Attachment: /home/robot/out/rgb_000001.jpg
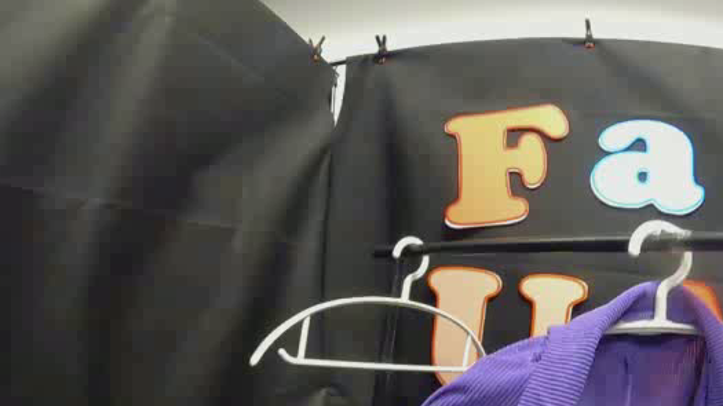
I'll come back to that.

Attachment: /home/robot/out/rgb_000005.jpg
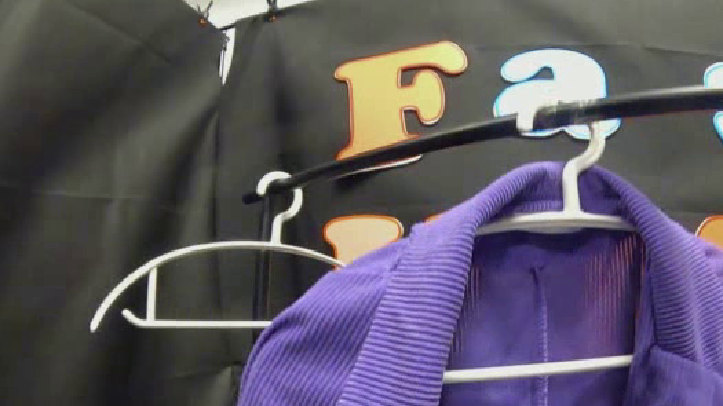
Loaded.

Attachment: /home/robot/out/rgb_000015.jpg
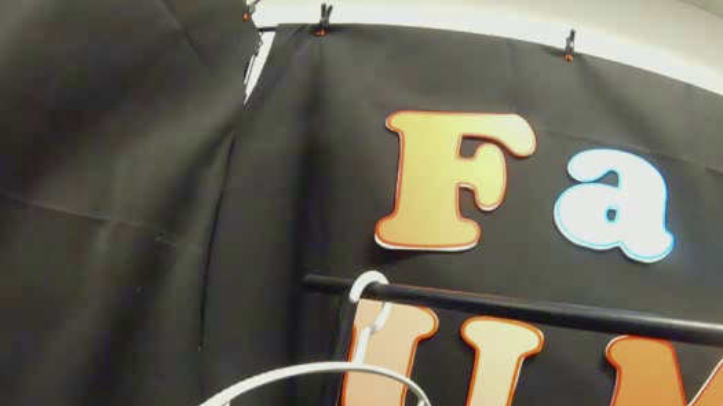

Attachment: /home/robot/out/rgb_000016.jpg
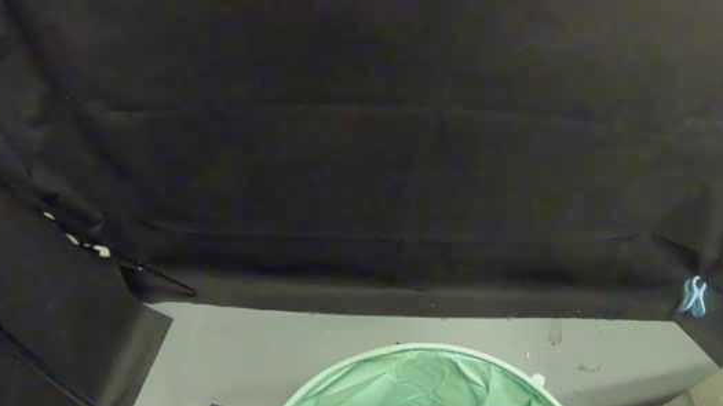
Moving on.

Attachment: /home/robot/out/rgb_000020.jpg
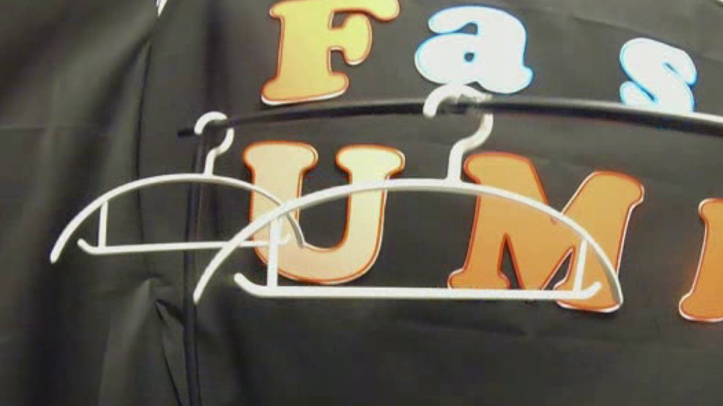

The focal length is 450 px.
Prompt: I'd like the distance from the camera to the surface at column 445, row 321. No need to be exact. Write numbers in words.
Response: Seventy-seven centimetres.

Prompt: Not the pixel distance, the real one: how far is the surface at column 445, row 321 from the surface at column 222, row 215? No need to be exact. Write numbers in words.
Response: Fifty-two centimetres.

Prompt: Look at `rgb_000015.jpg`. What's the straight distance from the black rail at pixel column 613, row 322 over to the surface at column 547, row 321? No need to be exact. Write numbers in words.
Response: Five centimetres.

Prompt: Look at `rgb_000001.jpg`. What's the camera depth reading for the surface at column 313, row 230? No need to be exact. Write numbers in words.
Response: One hundred four centimetres.

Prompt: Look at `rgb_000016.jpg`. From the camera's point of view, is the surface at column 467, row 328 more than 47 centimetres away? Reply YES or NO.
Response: YES.

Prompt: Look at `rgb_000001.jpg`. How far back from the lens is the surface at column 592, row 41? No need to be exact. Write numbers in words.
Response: Ninety-one centimetres.

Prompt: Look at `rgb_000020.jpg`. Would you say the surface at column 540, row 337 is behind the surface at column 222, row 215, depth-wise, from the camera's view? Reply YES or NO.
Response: NO.

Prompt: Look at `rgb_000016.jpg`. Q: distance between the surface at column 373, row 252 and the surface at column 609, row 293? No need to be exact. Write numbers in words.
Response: Sixty-two centimetres.

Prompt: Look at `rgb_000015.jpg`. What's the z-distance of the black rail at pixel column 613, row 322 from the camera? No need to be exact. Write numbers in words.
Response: Twenty-four centimetres.

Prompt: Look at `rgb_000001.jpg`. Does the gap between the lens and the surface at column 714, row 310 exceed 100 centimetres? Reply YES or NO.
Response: NO.

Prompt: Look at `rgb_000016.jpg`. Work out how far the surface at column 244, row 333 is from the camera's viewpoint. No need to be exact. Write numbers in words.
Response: Ninety-two centimetres.

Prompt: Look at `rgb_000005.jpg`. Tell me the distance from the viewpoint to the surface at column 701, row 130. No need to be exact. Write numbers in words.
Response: Sixty centimetres.

